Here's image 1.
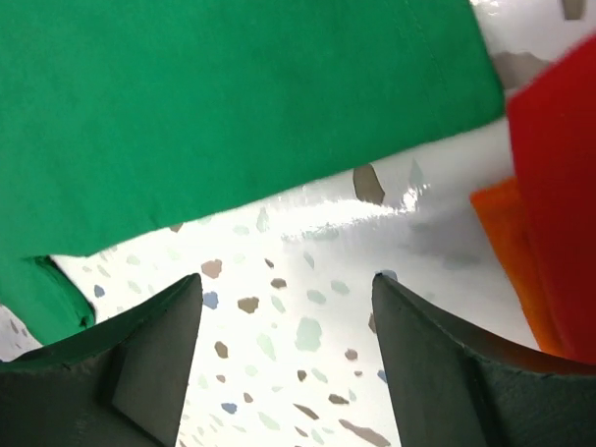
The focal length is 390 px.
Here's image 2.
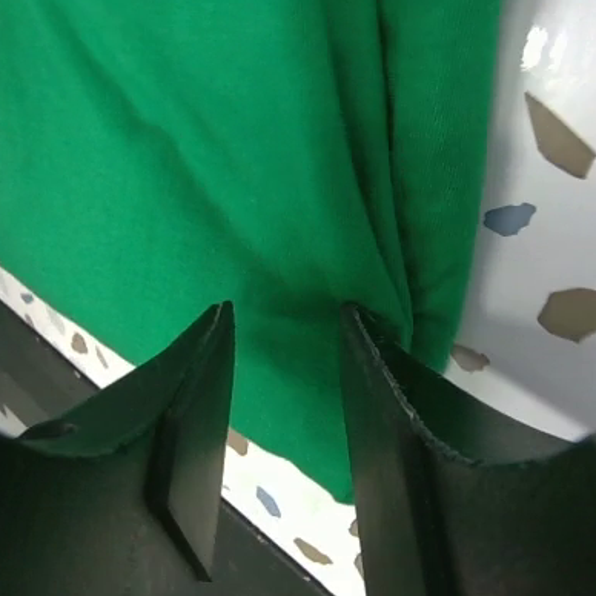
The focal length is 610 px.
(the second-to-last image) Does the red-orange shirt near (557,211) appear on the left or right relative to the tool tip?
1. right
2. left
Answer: 1.
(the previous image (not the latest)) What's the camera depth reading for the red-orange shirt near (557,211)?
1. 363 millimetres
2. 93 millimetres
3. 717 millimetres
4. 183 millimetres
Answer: 2.
